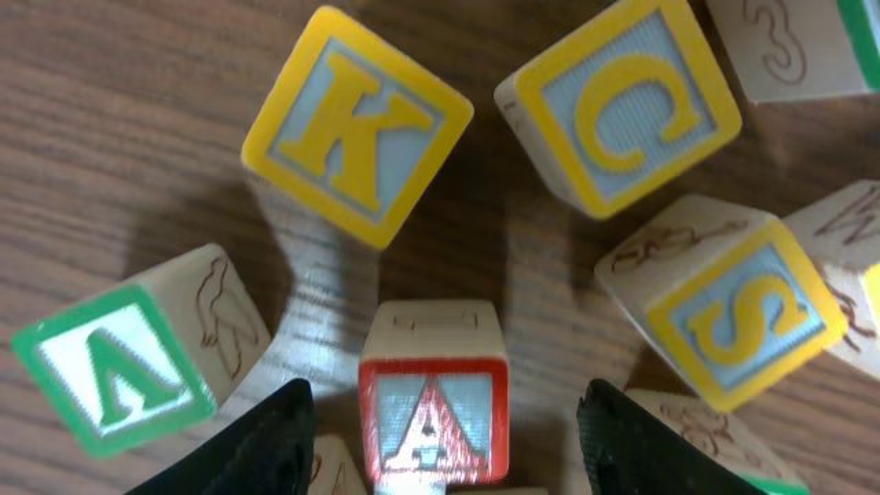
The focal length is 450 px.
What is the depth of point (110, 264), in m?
0.112
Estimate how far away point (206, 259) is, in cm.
10.3
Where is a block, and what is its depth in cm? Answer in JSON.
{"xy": [139, 359], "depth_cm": 8.5}
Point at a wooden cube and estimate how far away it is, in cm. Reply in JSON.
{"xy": [712, 281], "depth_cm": 8.2}
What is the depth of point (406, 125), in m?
0.074
